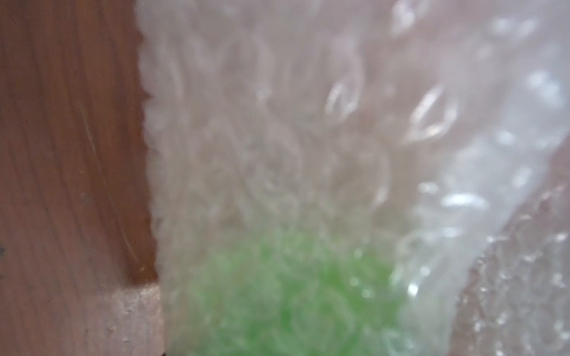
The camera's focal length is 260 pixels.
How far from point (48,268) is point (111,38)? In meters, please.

Around 0.08 meters.

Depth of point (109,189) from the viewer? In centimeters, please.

Around 10 centimeters.

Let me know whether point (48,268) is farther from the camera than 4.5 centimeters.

Yes.

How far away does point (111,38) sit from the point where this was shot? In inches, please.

Around 4 inches.

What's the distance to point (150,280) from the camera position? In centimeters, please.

Around 11 centimeters.

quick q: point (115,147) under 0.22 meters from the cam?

Yes.

